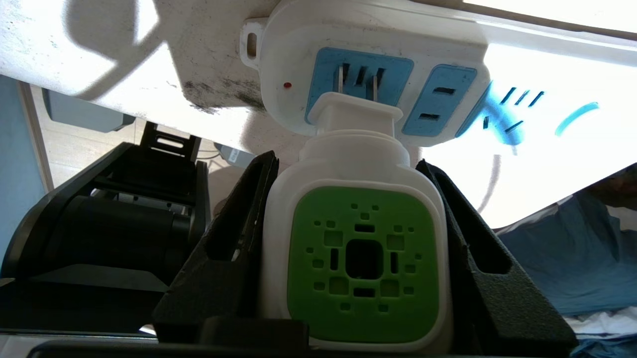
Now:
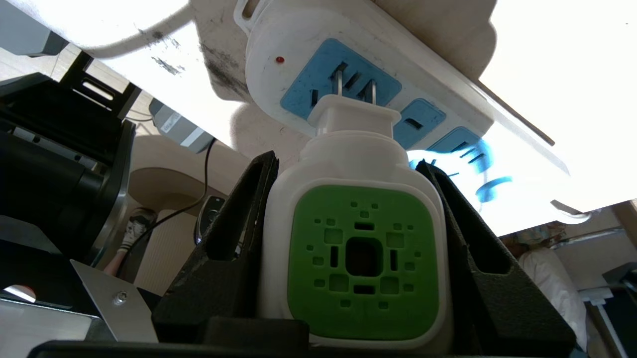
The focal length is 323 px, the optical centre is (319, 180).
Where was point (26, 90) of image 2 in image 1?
[117, 160]
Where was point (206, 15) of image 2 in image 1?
[222, 52]
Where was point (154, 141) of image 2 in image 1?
[226, 172]
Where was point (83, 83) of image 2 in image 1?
[158, 140]
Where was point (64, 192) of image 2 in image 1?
[163, 238]
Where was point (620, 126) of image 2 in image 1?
out of view
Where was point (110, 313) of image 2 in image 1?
hidden
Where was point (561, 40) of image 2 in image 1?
out of view
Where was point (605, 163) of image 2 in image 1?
out of view
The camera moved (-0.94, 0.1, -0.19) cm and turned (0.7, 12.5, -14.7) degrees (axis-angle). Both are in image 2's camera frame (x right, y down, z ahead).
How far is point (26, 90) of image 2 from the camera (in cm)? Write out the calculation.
Same point in image 1: (117, 160)
Lens distortion: small
Corrected for the turn = (117, 160) rotated by (-0.7, -12.5, 14.7) degrees = (17, 91)
Shift in x = 17 - 26 = -9 px, too small to triangulate
Depth ≈ 45.1 cm
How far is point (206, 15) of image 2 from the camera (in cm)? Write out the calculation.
Same point in image 1: (222, 52)
Lens distortion: small
Corrected for the turn = (222, 52) rotated by (-0.7, -12.5, 14.7) degrees = (180, 15)
Shift in x = 180 - 206 = -26 px
Pixels from centre = 180 - 319 = -139 px
Depth = (focal length · move right - pixels from centre · move ahead) / shift = (323 · (-0.94) - (-139) · (-0.19)) / (-26) = (-303.62 - 26.41) / (-26) = -330.03 / (-26) = 12.7 cm
